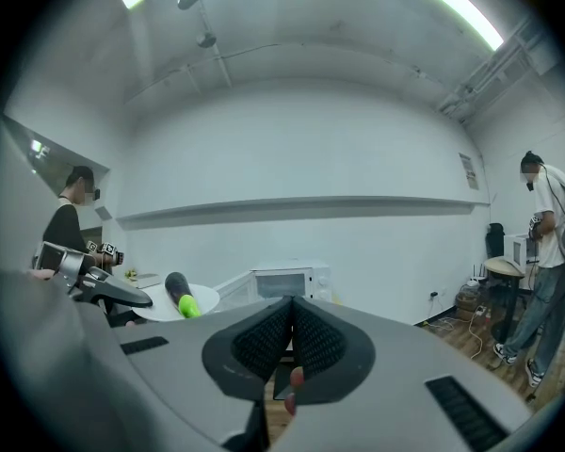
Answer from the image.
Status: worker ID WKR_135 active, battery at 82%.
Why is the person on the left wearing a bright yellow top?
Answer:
The person on the left is actually wearing a dark top, not a bright yellow one.
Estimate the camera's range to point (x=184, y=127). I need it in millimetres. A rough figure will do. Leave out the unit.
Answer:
1273
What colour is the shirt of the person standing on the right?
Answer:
White
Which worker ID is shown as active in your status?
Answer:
WKR_135
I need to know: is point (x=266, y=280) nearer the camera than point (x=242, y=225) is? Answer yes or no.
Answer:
Yes.
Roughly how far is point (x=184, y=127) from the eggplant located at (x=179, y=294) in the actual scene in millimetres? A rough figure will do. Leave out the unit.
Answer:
1925
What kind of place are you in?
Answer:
I'm in an indoor room with plain white walls, a wooden floor and ceiling lights.
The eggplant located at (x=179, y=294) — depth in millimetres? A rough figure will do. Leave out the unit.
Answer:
171
